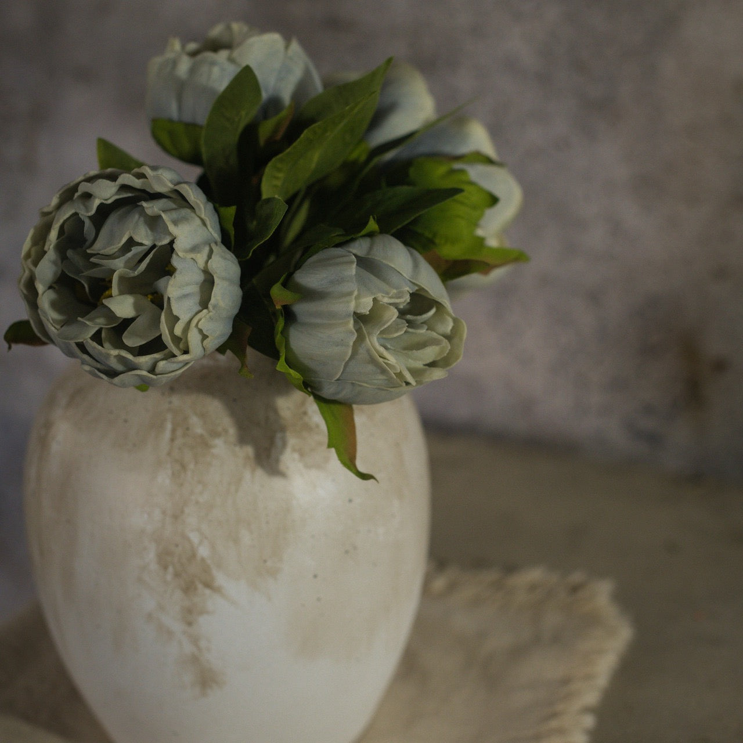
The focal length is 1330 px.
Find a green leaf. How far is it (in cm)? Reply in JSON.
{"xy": [230, 132], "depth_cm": 58.6}
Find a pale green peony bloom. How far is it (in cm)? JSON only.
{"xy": [130, 275], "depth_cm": 52.9}
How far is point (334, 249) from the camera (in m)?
0.543
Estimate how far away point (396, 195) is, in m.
0.585
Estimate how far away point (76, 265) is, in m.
0.540
